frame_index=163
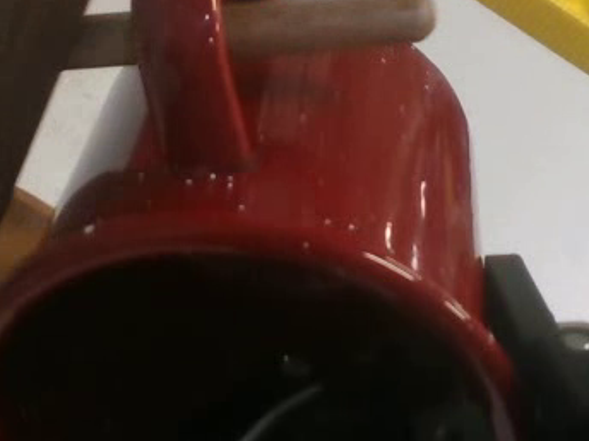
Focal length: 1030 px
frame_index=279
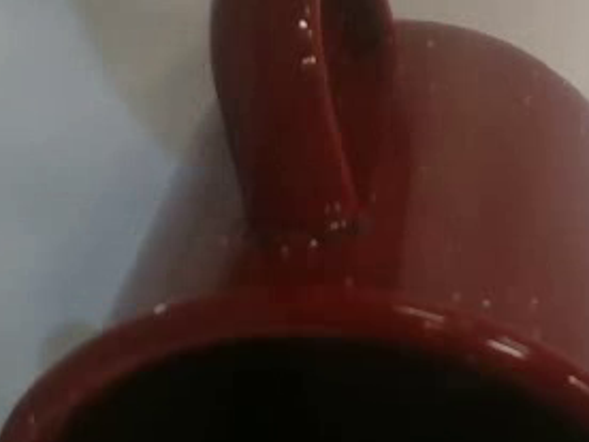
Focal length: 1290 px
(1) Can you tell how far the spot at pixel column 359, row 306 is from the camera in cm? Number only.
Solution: 13.2
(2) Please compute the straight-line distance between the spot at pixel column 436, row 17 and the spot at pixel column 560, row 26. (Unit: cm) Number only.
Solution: 2.5
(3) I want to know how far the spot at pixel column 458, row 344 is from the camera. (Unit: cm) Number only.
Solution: 13.2
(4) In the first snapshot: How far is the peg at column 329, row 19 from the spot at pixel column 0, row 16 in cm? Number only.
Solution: 5.3
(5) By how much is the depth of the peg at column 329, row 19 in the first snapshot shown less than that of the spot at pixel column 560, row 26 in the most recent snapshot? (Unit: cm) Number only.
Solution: 7.9
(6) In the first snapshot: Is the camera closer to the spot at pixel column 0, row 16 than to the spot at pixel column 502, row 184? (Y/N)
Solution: Y
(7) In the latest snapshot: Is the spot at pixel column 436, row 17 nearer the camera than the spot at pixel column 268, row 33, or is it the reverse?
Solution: spot at pixel column 268, row 33
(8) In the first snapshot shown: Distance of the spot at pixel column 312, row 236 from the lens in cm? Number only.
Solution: 13.5
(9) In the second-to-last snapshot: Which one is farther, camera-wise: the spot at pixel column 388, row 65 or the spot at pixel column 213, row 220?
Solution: spot at pixel column 388, row 65
